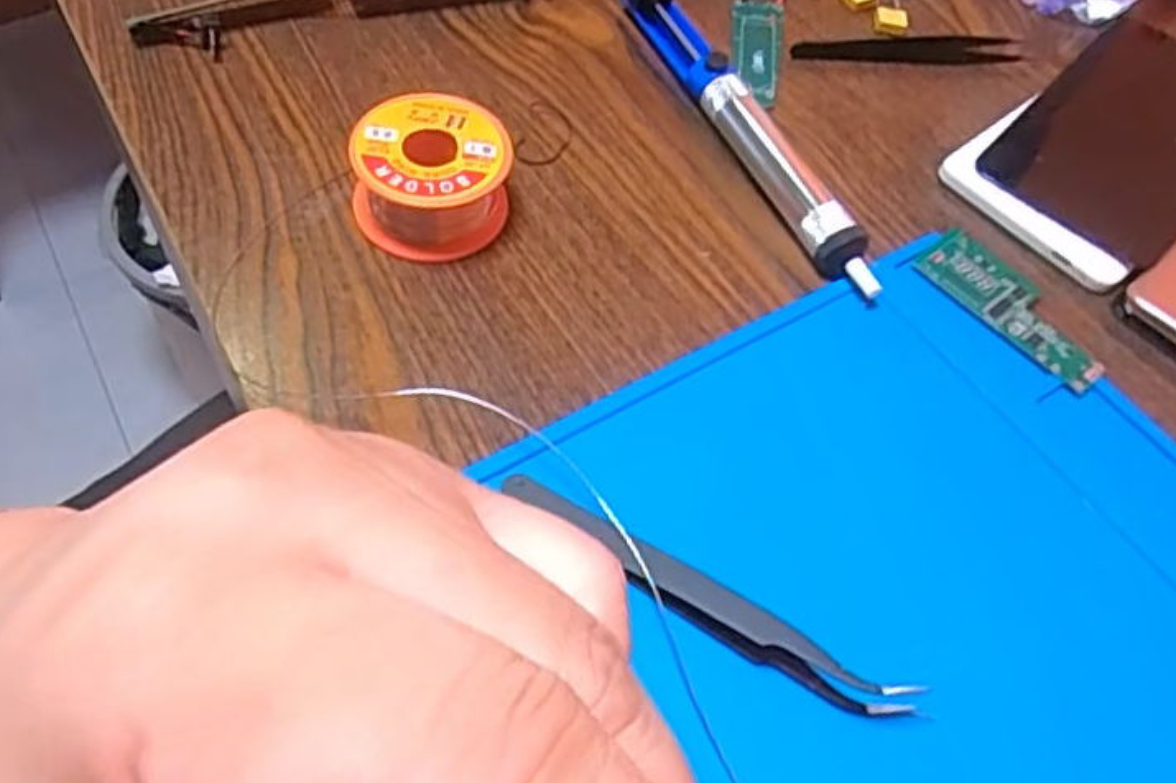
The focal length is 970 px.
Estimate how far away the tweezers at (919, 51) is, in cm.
43.3
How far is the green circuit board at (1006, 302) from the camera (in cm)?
34.0
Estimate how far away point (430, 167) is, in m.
0.32
